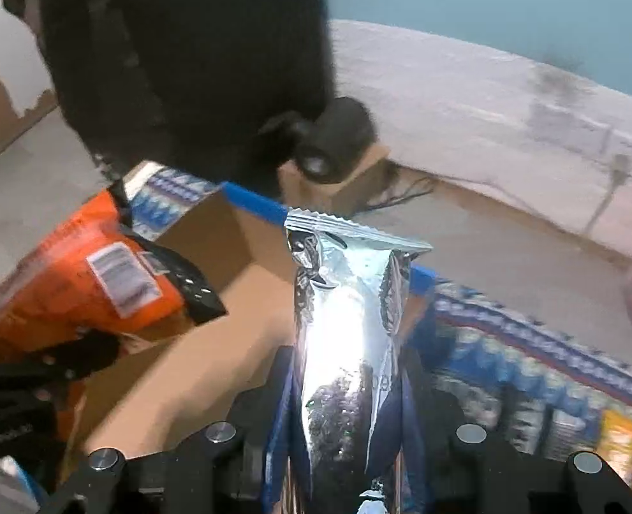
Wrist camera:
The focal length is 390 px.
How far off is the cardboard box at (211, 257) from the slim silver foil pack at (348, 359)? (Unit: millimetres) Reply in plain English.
The cardboard box at (211, 257) lies at a distance from the slim silver foil pack at (348, 359) of about 313 millimetres.
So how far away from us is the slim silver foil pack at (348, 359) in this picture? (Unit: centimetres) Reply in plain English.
The camera sees the slim silver foil pack at (348, 359) at a depth of 9.8 centimetres.
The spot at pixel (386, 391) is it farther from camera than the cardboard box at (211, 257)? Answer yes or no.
No.
